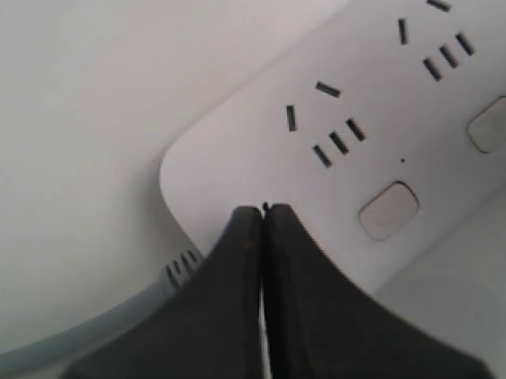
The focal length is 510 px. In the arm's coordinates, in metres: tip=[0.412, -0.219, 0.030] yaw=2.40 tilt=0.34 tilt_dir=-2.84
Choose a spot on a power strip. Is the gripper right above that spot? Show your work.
Power strip: pixel (411, 106)
Where the gripper would land: (235, 212)
Error right in the image ≈ 0.050 m
Error up in the image ≈ 0.036 m
Image right, in the arm's axes = (cos(yaw), sin(yaw)) = (cos(2.40), sin(2.40)) = (-0.737, 0.675)
Image up, in the arm's axes = (-sin(yaw), cos(yaw)) = (-0.675, -0.737)
Move = error right × image right + error up × image up = 0.050 × (-0.737, 0.675) + 0.036 × (-0.675, -0.737) = (-0.061, 0.007) m
Target = tip + move = (0.412, -0.219) + (-0.061, 0.007) = (0.351, -0.212) m
Distance to move = √((-0.061)² + 0.007²) = 0.061 m
Lined up (within 0.02 m)? 0.061 ≥ 0.02, so no
